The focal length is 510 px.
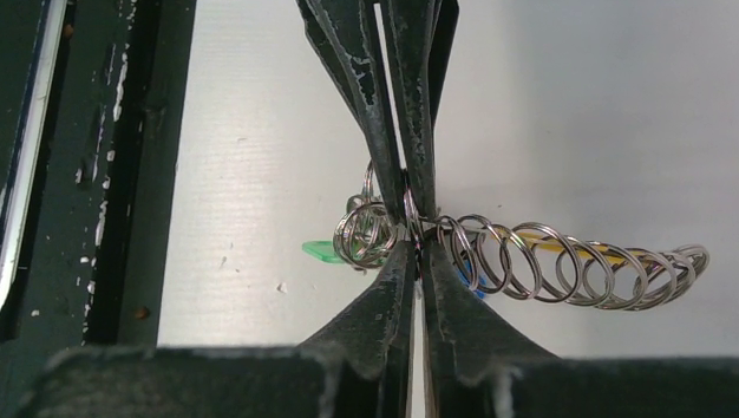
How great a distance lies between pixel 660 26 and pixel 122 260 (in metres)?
0.372

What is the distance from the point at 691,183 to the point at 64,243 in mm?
376

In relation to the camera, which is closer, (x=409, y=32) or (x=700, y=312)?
(x=409, y=32)

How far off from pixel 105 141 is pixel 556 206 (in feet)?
0.925

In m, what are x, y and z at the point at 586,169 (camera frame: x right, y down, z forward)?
(0.130, -0.024, 0.292)

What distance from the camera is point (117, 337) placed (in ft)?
1.063

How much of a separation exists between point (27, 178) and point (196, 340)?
15.0 cm

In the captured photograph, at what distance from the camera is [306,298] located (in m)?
0.299

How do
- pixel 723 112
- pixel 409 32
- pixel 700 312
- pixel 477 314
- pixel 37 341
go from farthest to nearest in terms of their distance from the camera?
1. pixel 37 341
2. pixel 723 112
3. pixel 700 312
4. pixel 409 32
5. pixel 477 314

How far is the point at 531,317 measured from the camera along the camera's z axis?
0.913ft

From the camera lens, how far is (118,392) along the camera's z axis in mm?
34

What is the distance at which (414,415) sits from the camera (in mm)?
81

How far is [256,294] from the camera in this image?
0.303m

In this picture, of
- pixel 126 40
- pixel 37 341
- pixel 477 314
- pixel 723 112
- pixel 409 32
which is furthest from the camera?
pixel 126 40

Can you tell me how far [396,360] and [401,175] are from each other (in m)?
0.070

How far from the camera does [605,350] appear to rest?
0.269 meters

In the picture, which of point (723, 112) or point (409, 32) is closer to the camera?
point (409, 32)

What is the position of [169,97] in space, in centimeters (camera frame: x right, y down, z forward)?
(-13.4, -7.6, 35.6)

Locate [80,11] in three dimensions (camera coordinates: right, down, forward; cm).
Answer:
(-19.4, -13.4, 36.0)

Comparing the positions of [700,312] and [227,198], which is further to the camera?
[227,198]

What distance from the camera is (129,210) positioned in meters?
0.338

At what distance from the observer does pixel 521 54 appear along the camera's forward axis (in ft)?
1.031

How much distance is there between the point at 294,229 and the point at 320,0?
20.4 centimetres
